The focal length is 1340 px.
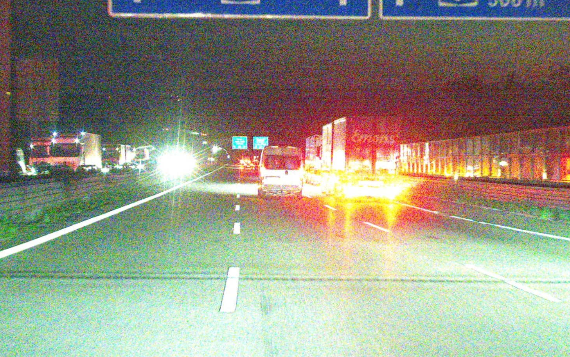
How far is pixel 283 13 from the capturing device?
35.9m

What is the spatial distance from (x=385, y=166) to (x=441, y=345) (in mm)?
50254

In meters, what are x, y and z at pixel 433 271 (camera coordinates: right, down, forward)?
(2.13, 1.32, 19.15)

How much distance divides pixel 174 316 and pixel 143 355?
2.67 metres

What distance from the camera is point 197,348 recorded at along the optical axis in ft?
35.7

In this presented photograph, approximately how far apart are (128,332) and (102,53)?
2465 cm

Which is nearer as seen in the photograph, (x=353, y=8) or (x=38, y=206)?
(x=38, y=206)

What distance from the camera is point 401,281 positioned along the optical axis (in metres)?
17.5

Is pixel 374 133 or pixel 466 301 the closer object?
pixel 466 301

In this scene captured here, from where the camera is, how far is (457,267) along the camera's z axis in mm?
20043

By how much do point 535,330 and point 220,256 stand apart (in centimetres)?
1039

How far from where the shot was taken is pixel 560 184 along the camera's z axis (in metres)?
49.0

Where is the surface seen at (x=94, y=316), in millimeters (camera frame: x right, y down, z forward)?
(-1878, 1343, 13200)

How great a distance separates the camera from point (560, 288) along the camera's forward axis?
54.8ft

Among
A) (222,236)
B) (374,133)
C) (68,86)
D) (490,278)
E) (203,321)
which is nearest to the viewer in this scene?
(203,321)

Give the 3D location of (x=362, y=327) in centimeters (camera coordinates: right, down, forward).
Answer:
(71, 136, 1231)

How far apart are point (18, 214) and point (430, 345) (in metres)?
17.8

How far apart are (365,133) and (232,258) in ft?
133

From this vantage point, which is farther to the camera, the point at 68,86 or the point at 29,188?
the point at 68,86

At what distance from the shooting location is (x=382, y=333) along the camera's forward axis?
38.9ft

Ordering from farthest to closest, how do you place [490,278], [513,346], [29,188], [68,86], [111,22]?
[68,86], [111,22], [29,188], [490,278], [513,346]

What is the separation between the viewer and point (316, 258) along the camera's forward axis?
71.1 ft

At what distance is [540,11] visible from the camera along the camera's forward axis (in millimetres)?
36023
